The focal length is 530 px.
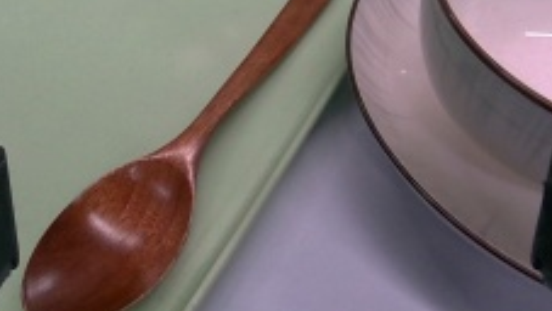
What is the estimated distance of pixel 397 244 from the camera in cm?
18.2

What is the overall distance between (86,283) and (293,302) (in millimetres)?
65

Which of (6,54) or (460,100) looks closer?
(460,100)

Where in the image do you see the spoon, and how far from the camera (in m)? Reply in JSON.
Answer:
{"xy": [183, 159], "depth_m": 0.185}

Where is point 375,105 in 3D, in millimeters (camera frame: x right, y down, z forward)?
(33, -17, 179)

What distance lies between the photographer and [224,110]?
0.199m

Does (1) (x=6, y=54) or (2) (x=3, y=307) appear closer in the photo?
(2) (x=3, y=307)

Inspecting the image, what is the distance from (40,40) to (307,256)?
15.2 cm

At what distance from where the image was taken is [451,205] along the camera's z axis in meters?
0.159

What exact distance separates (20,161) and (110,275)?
0.224ft

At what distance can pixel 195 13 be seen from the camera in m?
0.235

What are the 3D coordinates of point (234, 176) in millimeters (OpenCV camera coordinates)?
(-15, 7, 192)

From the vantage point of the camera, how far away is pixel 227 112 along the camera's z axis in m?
0.200

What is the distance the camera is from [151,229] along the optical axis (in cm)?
17.0

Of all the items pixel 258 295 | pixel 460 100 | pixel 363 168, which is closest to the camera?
pixel 460 100

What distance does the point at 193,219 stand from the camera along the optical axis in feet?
0.602

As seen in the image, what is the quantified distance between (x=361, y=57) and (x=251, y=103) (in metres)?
0.046

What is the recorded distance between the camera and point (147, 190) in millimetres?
177
